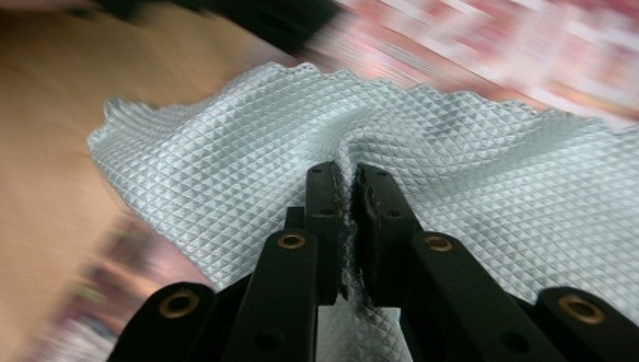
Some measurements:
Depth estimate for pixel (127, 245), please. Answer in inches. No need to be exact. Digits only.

5

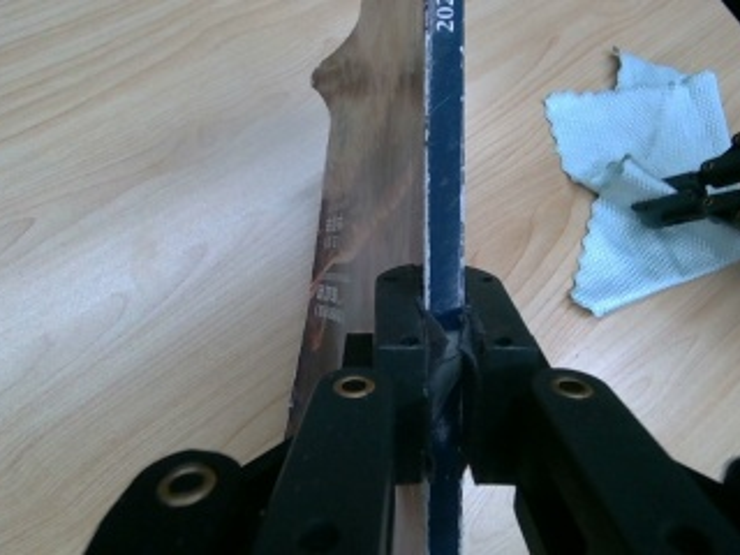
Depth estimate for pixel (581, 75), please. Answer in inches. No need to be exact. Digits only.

14

